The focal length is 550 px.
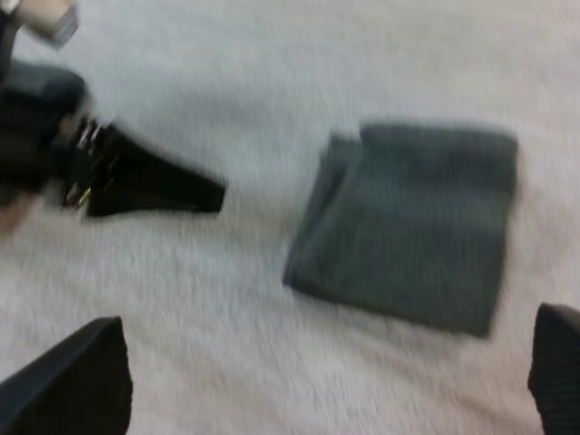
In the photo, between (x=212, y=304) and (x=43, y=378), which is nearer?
(x=43, y=378)

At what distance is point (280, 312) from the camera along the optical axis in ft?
1.392

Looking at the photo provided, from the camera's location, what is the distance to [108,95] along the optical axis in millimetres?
545

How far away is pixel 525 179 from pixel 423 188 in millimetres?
73

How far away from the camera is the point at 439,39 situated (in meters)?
0.474

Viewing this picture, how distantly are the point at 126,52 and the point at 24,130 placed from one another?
27.2 cm

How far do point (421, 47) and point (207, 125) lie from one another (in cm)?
20.0

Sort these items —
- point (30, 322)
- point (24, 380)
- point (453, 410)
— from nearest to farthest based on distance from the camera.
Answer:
point (24, 380), point (453, 410), point (30, 322)

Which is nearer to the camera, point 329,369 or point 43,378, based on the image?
point 43,378

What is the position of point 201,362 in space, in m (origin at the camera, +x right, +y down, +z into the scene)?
(-0.073, 0.104, 0.425)

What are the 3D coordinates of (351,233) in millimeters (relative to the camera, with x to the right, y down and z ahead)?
(43, 6, 434)

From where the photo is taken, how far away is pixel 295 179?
46.2 centimetres

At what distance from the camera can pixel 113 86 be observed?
1.797ft

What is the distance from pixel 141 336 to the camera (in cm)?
44.4

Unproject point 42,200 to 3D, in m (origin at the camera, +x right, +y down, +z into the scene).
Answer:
(-0.236, -0.024, 0.517)

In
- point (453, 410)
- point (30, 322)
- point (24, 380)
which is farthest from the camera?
point (30, 322)

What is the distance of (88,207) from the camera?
337 mm

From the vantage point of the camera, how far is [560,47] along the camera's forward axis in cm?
44.3

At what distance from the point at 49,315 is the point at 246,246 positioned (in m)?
0.180

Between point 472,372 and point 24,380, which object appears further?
point 472,372

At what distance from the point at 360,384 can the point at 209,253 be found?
0.161 m

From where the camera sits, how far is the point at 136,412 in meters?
0.423

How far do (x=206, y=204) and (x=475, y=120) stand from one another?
23.1cm
